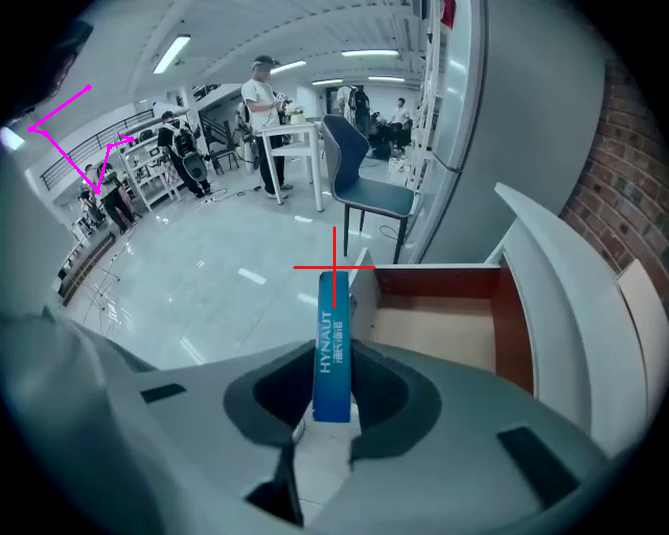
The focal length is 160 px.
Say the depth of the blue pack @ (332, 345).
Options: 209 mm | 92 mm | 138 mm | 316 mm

92 mm

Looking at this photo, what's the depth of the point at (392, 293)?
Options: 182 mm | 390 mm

390 mm

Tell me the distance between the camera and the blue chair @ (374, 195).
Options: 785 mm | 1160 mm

785 mm

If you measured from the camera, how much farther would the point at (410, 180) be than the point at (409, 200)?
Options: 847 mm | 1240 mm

847 mm

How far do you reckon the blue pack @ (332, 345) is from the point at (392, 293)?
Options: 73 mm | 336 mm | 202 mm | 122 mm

336 mm

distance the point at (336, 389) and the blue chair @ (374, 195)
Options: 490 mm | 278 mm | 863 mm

863 mm

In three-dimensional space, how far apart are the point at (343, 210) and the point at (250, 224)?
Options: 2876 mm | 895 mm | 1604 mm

895 mm

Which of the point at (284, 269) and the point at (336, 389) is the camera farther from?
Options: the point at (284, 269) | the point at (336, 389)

the point at (284, 269)

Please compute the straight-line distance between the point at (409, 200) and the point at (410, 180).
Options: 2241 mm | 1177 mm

1177 mm

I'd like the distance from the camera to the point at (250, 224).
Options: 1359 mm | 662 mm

1359 mm

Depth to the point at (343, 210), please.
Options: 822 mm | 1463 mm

1463 mm

